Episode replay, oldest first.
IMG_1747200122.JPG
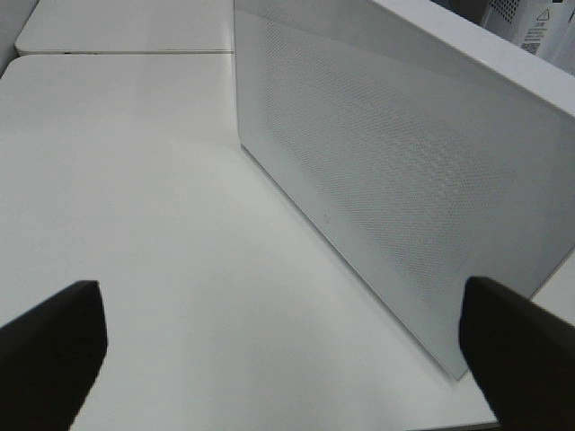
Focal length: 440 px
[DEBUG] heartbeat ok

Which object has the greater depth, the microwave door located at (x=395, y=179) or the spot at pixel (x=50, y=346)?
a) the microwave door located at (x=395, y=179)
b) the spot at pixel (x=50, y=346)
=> a
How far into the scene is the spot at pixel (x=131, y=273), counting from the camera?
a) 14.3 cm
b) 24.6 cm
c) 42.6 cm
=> c
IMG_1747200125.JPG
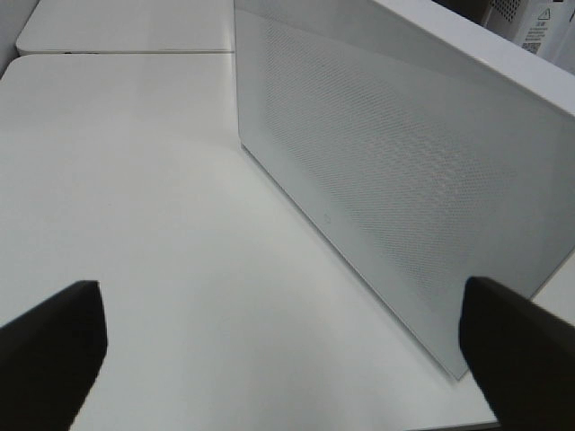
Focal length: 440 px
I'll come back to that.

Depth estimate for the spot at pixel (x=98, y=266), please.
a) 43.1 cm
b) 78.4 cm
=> a
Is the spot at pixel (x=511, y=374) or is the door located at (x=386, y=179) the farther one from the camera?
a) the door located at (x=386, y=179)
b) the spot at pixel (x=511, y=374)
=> a
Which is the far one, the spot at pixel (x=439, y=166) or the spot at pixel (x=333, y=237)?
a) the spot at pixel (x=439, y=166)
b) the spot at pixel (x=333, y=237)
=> b
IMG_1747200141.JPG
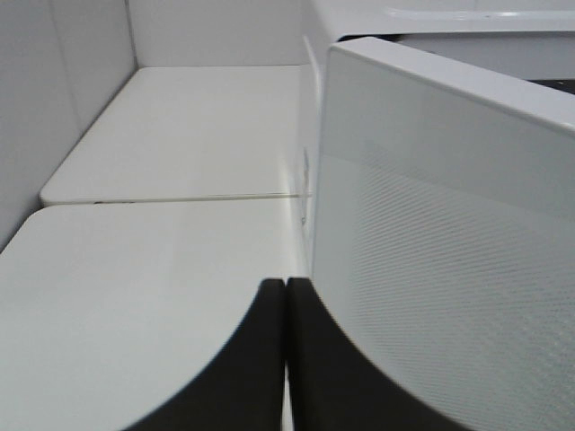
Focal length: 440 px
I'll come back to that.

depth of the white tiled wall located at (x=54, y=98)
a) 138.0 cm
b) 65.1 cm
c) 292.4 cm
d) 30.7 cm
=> b
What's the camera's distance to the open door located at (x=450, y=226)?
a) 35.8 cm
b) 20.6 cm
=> b
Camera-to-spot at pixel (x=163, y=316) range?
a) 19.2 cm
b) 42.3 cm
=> b
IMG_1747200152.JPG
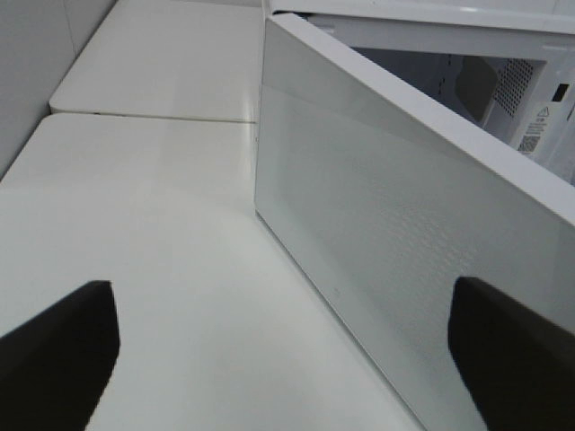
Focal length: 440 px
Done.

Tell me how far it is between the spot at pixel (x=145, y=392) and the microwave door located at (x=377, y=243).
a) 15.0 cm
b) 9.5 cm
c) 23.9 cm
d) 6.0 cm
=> c
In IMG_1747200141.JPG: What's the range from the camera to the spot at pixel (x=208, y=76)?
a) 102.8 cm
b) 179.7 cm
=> a
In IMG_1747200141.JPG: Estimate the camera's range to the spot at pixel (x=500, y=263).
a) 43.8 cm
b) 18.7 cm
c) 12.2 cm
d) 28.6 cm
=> b
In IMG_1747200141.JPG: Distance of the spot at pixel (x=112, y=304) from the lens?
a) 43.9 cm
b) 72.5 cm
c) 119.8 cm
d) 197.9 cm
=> a
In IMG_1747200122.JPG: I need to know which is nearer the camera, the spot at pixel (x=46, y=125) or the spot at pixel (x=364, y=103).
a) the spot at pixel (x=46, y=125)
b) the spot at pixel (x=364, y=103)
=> b
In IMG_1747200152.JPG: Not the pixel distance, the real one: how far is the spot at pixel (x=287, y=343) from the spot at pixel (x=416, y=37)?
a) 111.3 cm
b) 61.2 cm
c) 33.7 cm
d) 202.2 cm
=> c
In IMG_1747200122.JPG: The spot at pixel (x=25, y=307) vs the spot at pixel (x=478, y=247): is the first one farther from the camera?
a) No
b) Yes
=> b
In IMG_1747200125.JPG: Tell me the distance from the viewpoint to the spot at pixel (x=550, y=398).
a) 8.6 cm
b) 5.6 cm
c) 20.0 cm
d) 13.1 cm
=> a
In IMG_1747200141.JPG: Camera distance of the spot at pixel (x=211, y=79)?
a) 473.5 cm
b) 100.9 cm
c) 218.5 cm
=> b
